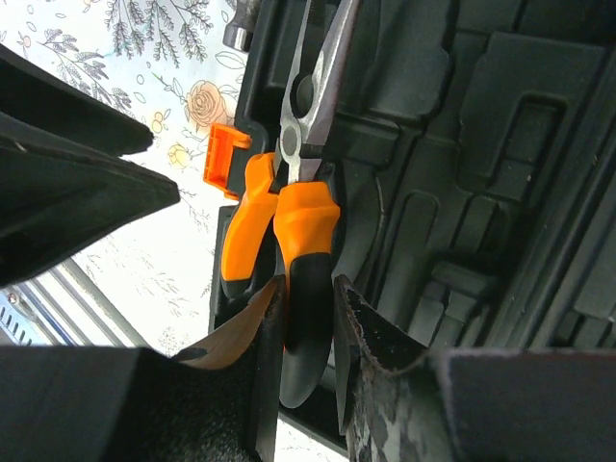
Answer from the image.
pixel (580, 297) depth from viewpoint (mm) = 146
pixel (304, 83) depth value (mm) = 121
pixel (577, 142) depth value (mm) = 133
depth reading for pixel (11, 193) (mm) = 136
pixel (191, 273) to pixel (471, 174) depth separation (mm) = 106
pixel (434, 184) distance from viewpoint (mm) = 175
